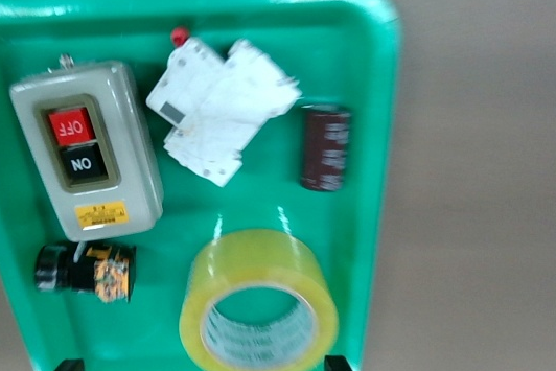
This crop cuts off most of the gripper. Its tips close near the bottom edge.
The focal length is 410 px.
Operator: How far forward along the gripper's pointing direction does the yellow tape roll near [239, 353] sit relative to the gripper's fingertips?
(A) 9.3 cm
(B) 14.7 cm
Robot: B
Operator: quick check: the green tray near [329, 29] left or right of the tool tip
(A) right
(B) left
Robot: A
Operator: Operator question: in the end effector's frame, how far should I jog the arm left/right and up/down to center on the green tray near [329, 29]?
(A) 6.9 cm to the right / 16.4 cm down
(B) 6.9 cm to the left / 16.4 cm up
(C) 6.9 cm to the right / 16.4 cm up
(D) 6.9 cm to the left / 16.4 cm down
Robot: C
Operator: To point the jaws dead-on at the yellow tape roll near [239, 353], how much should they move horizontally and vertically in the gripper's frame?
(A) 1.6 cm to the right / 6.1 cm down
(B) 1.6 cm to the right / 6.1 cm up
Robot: A
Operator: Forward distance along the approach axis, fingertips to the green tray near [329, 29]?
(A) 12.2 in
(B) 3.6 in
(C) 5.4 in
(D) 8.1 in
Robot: B
